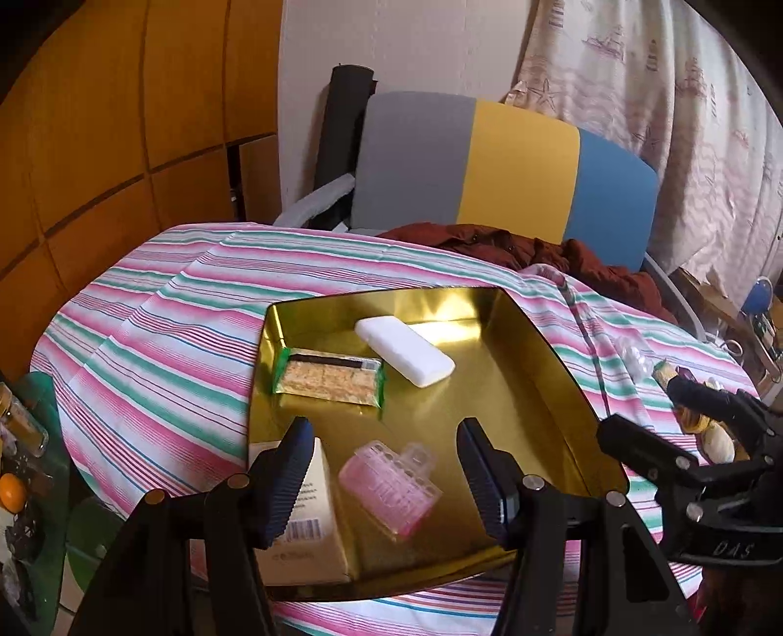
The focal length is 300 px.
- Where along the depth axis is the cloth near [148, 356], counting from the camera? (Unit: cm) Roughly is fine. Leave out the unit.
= 29
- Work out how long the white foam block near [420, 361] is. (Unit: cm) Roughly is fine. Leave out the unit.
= 10
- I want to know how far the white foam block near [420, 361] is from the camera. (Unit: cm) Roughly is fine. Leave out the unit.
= 28
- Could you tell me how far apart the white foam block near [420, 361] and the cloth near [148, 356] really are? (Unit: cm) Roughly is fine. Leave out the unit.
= 33
